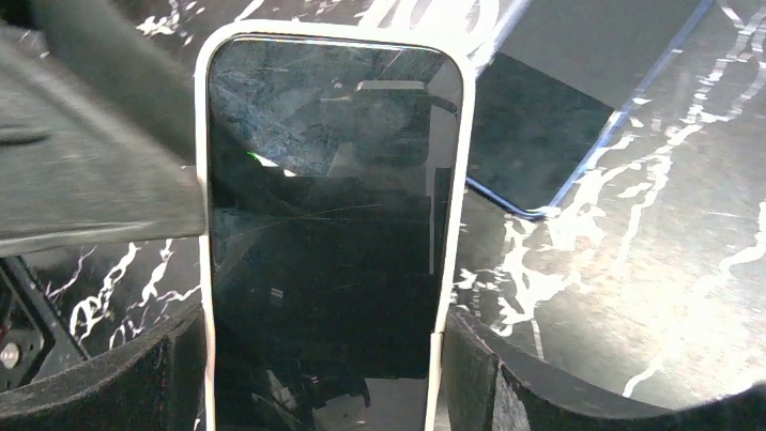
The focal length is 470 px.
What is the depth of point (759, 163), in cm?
19.3
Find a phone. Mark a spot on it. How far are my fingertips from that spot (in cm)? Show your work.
Where the fingertips would meet: at (327, 316), depth ~ 14.9 cm
Phone: at (336, 104), depth ~ 12.4 cm
Forward = object depth - fingertip depth = 12.4 - 14.9 = -2.5 cm
Right of the fingertips ~ 0.4 cm
Down from the fingertips ~ -6.0 cm
Distance = sqrt(forward**2 + right**2 + down**2) = sqrt((-2.5)**2 + 0.4**2 + (-6.0)**2) = 6.5 cm
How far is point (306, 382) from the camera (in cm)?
15.0
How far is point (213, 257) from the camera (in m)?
0.14
